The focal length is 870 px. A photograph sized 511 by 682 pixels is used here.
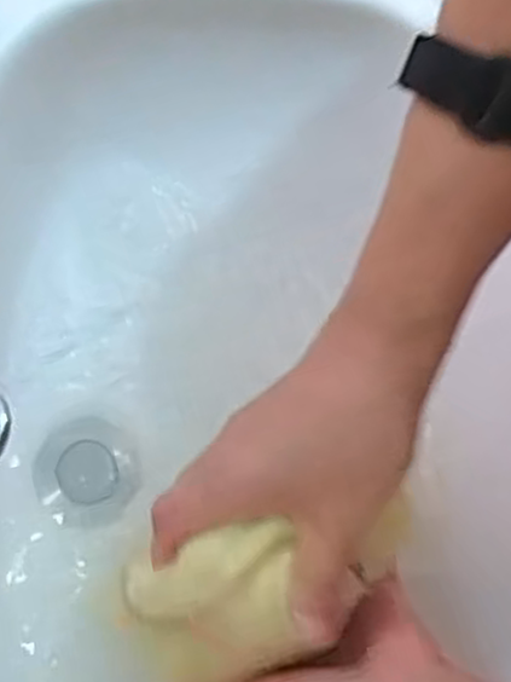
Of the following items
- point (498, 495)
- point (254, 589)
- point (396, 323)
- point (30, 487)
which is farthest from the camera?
point (30, 487)

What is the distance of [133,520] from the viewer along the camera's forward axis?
0.49 meters

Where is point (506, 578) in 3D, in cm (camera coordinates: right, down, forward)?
(11.3, 10.5, 43.3)

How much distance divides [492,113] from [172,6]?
0.23 m

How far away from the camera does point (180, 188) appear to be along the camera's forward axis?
1.682ft

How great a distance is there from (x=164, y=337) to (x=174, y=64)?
161mm

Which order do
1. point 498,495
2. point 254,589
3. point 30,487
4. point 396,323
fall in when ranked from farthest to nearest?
point 30,487 → point 498,495 → point 254,589 → point 396,323

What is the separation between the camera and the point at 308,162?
510 mm

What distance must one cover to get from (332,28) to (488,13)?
18.9 centimetres

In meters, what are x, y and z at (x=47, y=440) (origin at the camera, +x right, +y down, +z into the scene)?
(-0.119, 0.056, 0.502)

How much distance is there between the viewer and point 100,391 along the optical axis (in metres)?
0.52

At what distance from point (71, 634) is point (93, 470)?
83 millimetres

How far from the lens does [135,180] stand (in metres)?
0.51

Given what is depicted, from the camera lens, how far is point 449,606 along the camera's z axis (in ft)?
1.45

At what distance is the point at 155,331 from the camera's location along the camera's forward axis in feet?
1.71

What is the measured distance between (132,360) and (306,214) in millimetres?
135

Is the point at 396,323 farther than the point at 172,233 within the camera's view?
No

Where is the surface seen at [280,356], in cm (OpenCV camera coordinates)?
(1.4, 0.7, 52.7)

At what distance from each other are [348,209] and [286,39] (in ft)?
0.35

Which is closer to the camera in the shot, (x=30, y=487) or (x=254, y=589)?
(x=254, y=589)

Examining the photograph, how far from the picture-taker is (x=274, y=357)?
527mm

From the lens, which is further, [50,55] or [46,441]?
[46,441]

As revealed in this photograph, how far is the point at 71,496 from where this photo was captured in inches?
19.54
